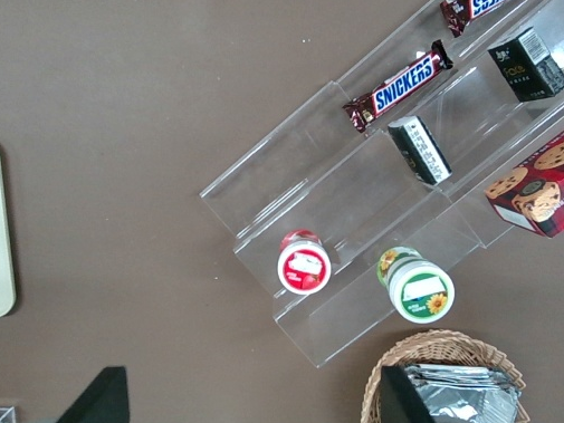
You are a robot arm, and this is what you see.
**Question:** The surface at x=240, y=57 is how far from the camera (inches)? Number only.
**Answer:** 22

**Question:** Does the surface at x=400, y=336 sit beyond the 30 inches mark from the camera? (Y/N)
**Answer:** N

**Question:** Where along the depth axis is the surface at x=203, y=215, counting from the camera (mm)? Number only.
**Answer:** 593

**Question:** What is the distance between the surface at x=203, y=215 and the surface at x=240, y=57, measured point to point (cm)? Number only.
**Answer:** 21

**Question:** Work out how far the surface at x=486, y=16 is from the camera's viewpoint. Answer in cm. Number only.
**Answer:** 53

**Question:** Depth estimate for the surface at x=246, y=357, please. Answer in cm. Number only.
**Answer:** 63

